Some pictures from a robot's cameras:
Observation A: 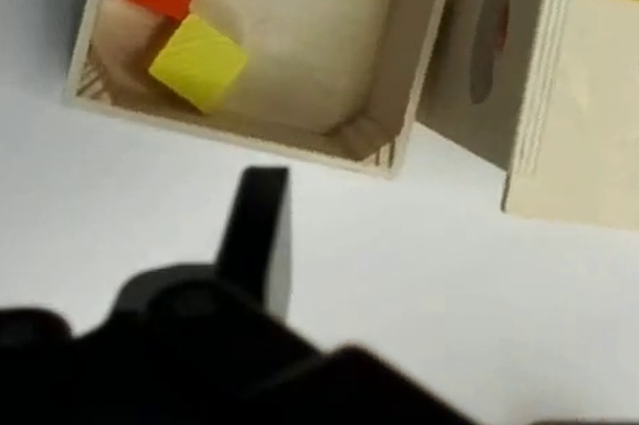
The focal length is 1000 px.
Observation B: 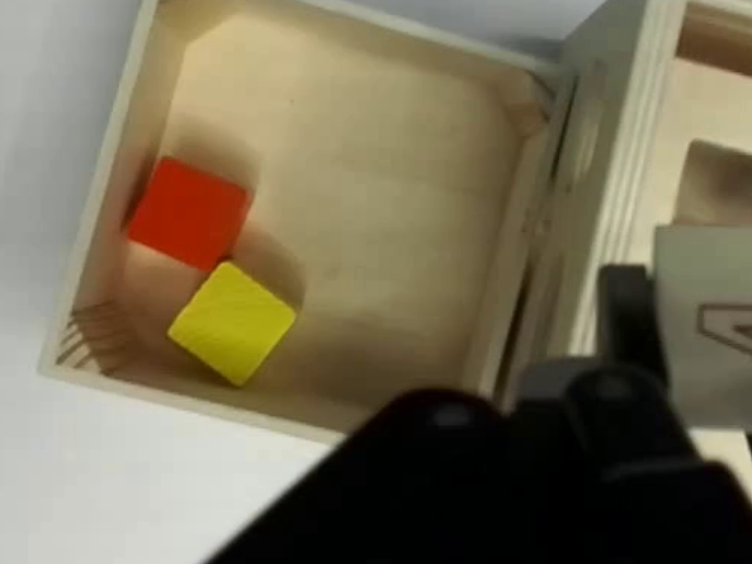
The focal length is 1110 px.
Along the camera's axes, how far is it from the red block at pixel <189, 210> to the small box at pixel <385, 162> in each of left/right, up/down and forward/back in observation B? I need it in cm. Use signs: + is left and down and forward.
(-5.8, -1.8, 4.2)
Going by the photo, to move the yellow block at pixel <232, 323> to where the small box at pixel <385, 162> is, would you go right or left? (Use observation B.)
right
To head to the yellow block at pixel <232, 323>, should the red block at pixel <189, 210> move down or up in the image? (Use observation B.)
down
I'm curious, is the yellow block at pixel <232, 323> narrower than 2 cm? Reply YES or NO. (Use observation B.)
NO
